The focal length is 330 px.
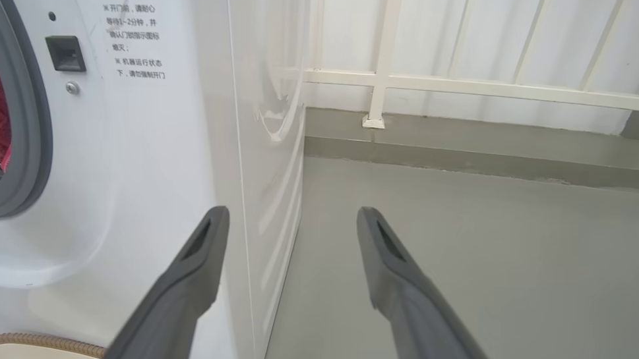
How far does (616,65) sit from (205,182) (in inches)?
56.88

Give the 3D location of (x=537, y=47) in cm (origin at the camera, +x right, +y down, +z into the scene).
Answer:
(68.3, -41.7, 108.7)

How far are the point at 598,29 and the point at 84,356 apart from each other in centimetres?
148.0

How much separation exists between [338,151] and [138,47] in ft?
3.111

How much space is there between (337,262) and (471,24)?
2.948ft

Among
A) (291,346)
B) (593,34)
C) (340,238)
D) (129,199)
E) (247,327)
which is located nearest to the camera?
(129,199)

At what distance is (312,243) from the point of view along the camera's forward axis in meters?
0.744

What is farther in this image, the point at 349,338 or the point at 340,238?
the point at 340,238

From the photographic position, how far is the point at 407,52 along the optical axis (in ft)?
3.790

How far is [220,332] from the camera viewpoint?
0.300 metres

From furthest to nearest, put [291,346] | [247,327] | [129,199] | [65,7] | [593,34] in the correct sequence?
[593,34], [291,346], [247,327], [129,199], [65,7]

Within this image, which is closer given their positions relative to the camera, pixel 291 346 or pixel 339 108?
pixel 291 346

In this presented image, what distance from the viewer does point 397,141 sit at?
107.9 cm

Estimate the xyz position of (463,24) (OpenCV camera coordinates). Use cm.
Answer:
(43.7, -47.3, 104.2)

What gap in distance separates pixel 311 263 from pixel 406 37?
2.791ft

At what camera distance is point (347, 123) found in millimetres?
1189

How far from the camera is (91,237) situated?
271 millimetres

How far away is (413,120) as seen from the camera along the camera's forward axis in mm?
1241

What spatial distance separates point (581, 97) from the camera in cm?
107.2

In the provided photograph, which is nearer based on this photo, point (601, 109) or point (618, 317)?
point (618, 317)

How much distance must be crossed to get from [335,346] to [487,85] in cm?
94.9

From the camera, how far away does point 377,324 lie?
0.581m

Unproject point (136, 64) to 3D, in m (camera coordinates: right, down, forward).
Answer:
(-0.102, -0.064, 0.170)
